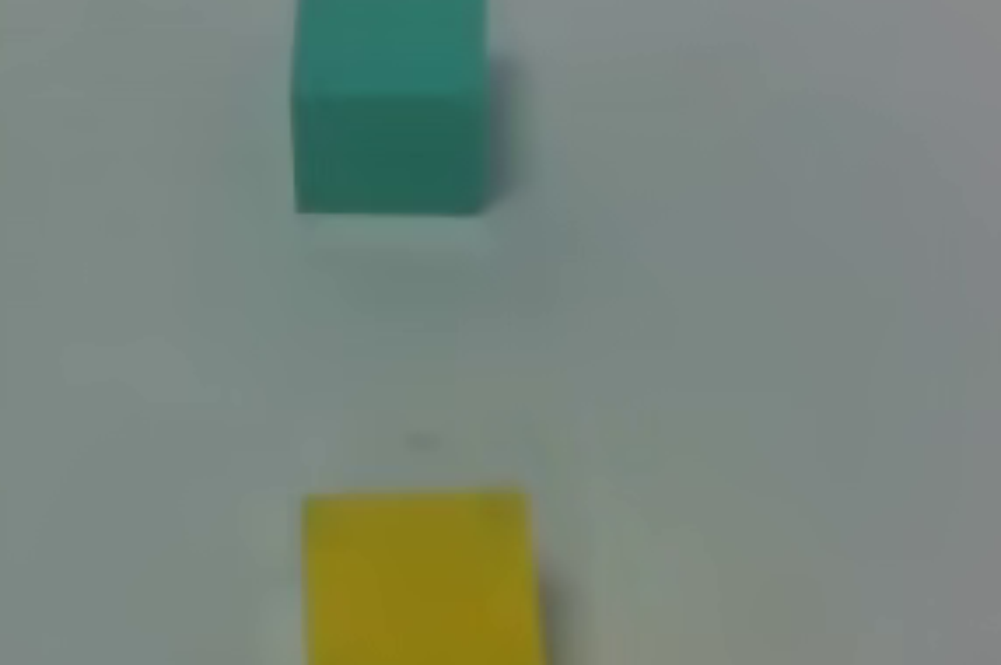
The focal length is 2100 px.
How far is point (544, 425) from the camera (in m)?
0.42
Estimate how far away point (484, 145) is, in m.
0.44
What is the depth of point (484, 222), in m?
0.45
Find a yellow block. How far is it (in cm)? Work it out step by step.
Pixel: (425, 635)
Opposite edges: (306, 647), (544, 639)
Apparent size = √((544 - 306)² + (647 - 639)²) = 238 px
True size ≈ 4.0 cm
Depth = focal length × true size / apparent size = 2100 × 4.0 / 238 = 35.3 cm
